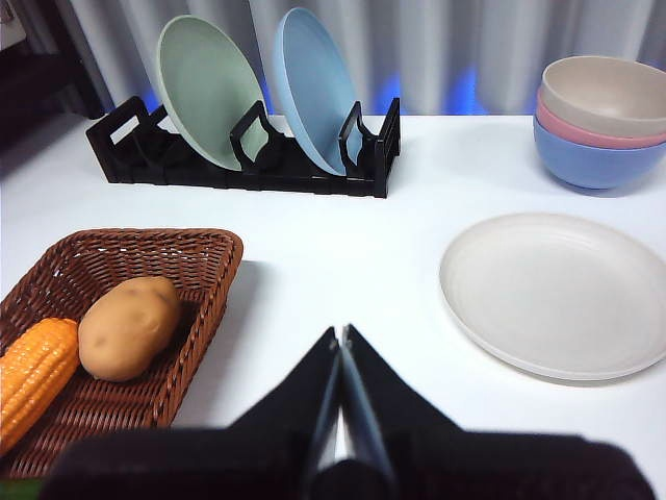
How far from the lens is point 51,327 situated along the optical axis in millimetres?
374

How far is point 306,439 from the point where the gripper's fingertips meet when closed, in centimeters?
5.0

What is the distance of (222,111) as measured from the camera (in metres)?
0.64

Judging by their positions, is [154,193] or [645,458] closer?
[645,458]

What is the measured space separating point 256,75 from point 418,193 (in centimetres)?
35.4

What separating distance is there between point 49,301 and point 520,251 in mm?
452

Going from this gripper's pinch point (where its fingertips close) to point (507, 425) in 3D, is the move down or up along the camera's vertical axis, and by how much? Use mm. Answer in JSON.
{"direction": "down", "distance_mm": 99}

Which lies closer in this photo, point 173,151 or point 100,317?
point 100,317

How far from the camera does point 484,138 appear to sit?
0.68m

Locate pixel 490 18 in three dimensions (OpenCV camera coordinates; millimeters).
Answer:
(209, -322, 660)

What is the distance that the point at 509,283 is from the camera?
0.45 m

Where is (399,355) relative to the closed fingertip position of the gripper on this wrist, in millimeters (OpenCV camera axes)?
(48, 62, 278)

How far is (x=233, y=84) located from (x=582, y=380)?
561 mm

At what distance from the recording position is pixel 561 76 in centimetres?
55.0

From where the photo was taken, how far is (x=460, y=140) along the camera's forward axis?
0.68 m

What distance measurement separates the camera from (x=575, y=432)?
33.5 centimetres

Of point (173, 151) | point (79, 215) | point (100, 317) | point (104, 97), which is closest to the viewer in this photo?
point (100, 317)

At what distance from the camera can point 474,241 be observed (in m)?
0.47

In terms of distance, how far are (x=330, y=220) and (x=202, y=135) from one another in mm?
193

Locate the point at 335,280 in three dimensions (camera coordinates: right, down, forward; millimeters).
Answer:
(-6, 33, 480)

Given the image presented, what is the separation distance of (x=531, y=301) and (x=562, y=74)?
0.29 metres

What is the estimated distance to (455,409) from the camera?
0.36m

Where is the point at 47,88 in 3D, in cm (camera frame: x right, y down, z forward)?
(-48.1, -26.3, 77.1)

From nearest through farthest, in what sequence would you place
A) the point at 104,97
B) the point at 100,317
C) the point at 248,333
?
the point at 100,317
the point at 248,333
the point at 104,97

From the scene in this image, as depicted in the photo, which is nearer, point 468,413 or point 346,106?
point 468,413

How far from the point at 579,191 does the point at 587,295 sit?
180mm

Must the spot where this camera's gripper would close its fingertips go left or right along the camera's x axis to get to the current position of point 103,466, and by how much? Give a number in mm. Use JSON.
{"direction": "left", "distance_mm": 28}
